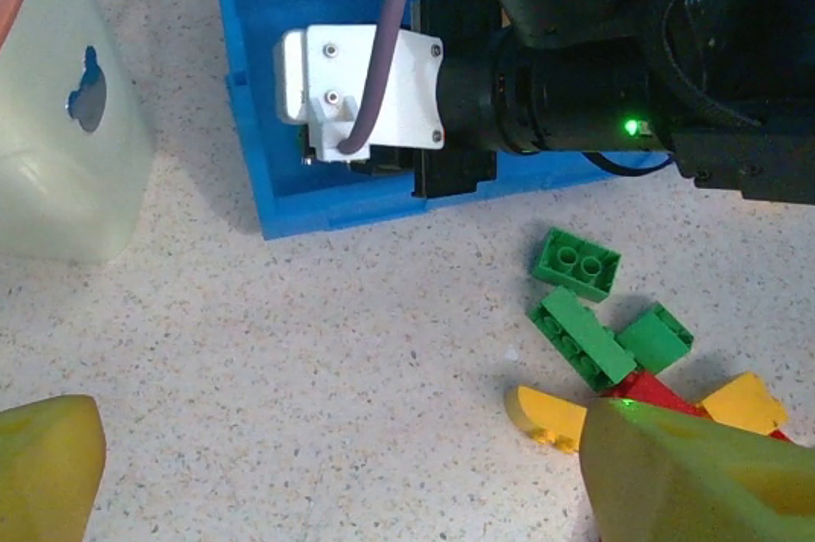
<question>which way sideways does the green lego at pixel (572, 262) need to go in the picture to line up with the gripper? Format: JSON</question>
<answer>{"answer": "left"}</answer>
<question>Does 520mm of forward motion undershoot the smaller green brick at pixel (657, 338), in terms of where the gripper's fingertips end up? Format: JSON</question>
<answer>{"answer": false}</answer>
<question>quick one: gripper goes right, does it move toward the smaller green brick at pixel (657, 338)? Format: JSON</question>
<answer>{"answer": true}</answer>
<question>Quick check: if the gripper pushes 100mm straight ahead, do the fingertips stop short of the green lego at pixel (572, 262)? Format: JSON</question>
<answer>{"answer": true}</answer>
